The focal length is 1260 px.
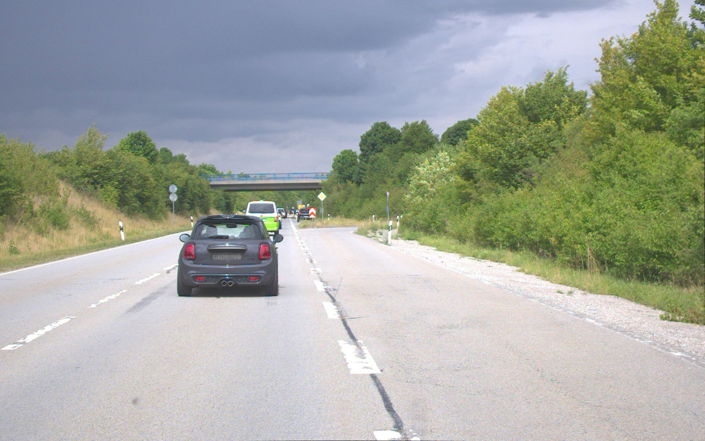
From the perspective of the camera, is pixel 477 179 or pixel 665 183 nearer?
pixel 665 183

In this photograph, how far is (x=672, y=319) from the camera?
61.6ft

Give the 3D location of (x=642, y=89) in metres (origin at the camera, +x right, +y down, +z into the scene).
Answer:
(8.63, -3.72, 37.13)

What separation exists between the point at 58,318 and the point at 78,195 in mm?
57899

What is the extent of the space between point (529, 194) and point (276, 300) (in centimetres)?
2728

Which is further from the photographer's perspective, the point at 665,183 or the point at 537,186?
the point at 537,186

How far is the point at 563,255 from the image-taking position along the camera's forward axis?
37.9 m

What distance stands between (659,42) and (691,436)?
30222 millimetres

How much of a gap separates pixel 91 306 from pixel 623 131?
23.1 metres

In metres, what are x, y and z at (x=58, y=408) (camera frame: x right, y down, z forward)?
(-2.26, 1.48, 9.76)

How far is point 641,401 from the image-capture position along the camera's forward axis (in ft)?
32.9

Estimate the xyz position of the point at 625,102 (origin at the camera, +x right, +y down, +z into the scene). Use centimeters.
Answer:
(860, -352, 3925)

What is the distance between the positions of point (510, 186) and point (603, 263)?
2458 centimetres

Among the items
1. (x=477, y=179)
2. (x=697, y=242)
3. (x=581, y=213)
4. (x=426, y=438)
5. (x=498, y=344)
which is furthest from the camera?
(x=477, y=179)

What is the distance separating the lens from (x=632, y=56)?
3955 cm

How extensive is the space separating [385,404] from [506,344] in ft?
15.6

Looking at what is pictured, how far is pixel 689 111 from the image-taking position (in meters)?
31.7

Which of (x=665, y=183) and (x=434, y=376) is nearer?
(x=434, y=376)

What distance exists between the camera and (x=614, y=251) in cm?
2938

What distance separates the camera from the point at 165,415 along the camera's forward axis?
9439 mm

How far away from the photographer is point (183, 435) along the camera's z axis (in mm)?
8622

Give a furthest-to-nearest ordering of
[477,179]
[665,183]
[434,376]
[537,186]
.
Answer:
[477,179] → [537,186] → [665,183] → [434,376]

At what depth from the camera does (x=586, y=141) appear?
46.8 meters
